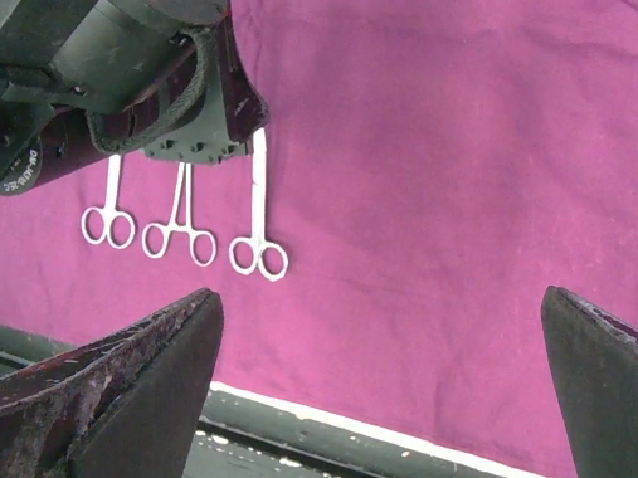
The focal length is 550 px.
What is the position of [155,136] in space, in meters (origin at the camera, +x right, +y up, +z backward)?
(-0.076, 0.049, -0.268)

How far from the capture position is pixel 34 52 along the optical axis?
0.586 ft

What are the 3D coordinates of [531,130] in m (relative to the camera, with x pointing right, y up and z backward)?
(0.141, 0.072, -0.343)

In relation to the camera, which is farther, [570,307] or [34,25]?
[34,25]

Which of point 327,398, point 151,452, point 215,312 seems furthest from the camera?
point 327,398

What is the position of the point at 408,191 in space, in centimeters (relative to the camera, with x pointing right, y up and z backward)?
(6.4, 3.3, -38.1)

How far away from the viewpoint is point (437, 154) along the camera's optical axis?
371 mm

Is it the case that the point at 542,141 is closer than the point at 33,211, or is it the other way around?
the point at 542,141

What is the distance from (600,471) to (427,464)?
320 millimetres

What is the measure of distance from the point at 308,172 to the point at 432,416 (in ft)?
0.652

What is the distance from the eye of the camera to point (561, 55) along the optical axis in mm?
332

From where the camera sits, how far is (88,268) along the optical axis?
502mm

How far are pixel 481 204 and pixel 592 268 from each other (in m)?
0.084

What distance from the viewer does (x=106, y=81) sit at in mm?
196

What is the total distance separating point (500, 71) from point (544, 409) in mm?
230

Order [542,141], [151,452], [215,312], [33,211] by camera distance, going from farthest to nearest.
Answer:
1. [33,211]
2. [542,141]
3. [215,312]
4. [151,452]

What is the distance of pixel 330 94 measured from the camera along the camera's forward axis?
1.311ft

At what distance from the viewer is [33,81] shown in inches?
7.28

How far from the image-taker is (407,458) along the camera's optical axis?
40.4 centimetres

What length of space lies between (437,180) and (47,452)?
324mm

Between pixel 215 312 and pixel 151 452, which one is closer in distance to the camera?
pixel 151 452

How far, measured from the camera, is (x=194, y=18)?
18.2 centimetres

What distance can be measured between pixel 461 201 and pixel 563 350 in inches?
9.84
